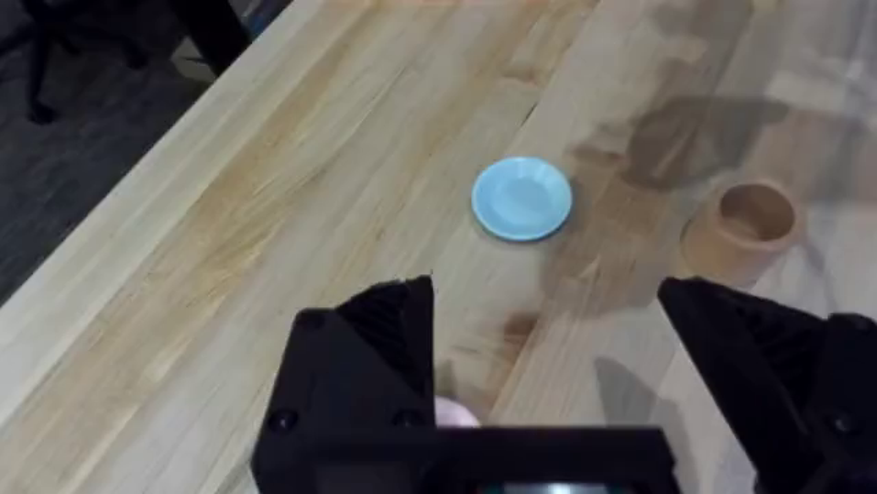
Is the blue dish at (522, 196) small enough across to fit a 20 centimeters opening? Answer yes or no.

Yes

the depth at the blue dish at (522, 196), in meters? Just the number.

0.410

